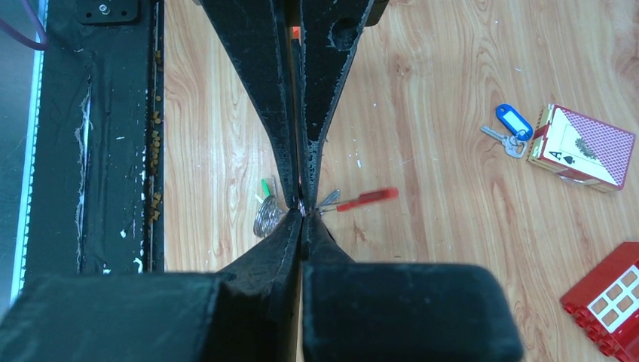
What's the distance between the blue key at 512,124 and the surface at 127,130 (meters)? Leave out the unit.
0.428
What's the distance between the surface at 236,34 and the surface at 344,61 (meters)? Leave out the unit.
0.030
What's the distance between the surface at 510,281 and the surface at 562,334 (meters)? Leave out the unit.
0.070
